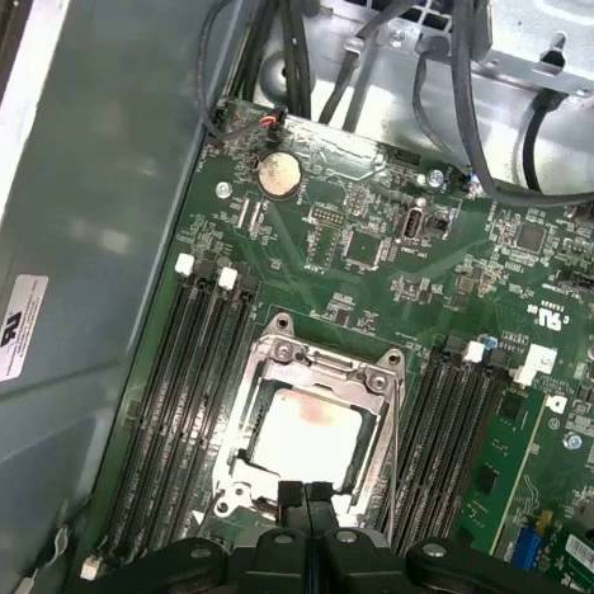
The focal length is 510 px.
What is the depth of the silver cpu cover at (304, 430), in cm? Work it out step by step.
Physical size ≈ 7.6 cm
Opposite edges: (233, 409), (386, 454)
Apparent size = √((386 - 233)² + (454 - 409)²) = 159 px
Depth = focal length × physical size / apparent size = 510 × 7.6 / 159 = 24.4 cm
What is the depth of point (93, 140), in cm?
14.0
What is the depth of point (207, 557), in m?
0.105
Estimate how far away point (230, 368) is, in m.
0.240
